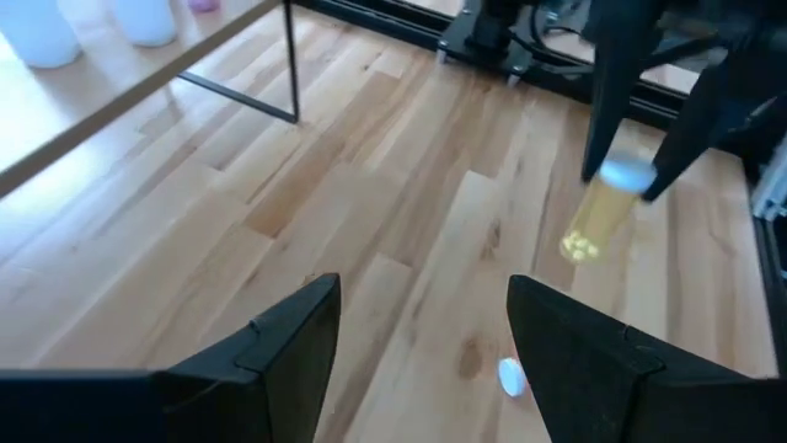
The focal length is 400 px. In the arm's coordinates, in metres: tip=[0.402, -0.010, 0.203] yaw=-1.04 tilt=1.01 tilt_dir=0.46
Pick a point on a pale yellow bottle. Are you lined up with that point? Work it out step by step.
Pale yellow bottle: at (624, 179)
Going straight down, the gripper lands at: (377, 439)
Offset right in the image: about 0.116 m
Offset up in the image: about 0.097 m
Image right, in the arm's axes = (cos(yaw), sin(yaw)) = (cos(-1.04), sin(-1.04)) = (0.506, -0.862)
Image up, in the arm's axes = (-sin(yaw), cos(yaw)) = (0.862, 0.506)
Move = offset right * image right + offset up * image up = 0.116 * (0.506, -0.862) + 0.097 * (0.862, 0.506) = (0.142, -0.051) m
New position = tip + move = (0.402, -0.010) + (0.142, -0.051) = (0.544, -0.061) m
Length of the move = sqrt(0.142^2 + (-0.051)^2) = 0.151 m
Lined up (within 0.02 m)? 0.151 >= 0.02, so no
